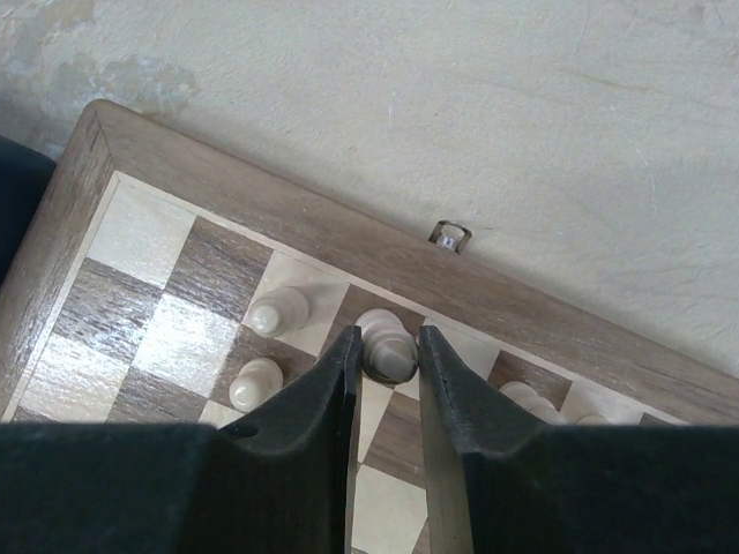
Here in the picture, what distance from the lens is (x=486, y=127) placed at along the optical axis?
0.694ft

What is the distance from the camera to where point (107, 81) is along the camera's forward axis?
21.2 cm

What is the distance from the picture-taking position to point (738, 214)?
21.0cm

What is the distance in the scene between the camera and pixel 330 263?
7.33 inches

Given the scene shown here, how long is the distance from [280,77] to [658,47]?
164mm

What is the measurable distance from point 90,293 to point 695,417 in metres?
0.232

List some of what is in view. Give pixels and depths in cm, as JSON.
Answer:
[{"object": "board", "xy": [544, 317], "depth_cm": 18.6}]

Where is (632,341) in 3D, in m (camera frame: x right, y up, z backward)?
(0.100, -0.024, -0.185)

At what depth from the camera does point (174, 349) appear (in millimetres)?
186

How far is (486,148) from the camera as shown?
21.1 cm

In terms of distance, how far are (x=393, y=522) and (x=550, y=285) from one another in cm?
11.4

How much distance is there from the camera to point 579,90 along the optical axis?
0.212m

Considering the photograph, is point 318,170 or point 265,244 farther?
point 318,170

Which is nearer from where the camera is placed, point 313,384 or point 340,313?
point 313,384

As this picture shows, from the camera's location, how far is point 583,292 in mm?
210

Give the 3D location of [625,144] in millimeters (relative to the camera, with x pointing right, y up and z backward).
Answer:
(111, 57, -211)

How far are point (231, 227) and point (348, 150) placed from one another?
6.0 cm

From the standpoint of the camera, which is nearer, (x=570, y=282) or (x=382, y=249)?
(x=382, y=249)
